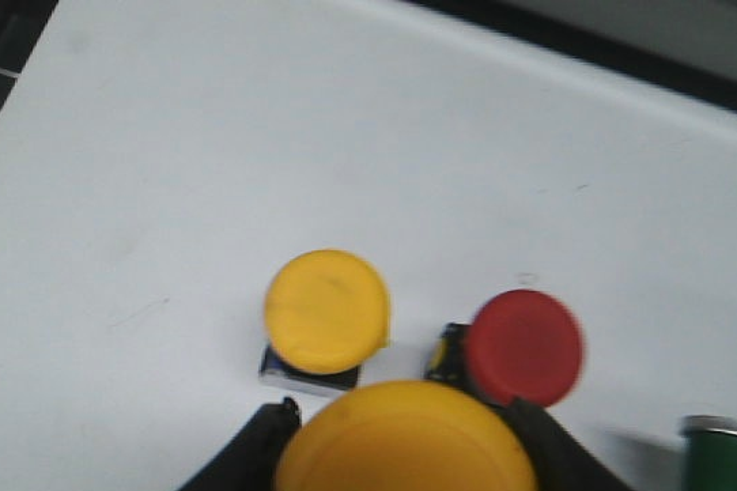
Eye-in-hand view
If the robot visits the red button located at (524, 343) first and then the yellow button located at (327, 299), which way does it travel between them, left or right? left
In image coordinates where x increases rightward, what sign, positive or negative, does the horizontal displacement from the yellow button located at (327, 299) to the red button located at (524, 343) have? positive
